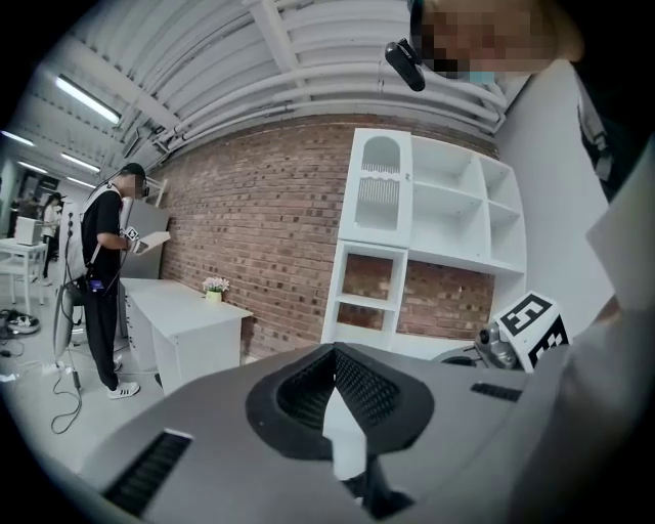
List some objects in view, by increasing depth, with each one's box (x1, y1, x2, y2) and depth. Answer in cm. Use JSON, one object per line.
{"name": "white shelf cabinet", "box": [322, 129, 526, 350], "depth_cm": 58.9}
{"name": "flower pot", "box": [206, 291, 222, 303], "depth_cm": 97.7}

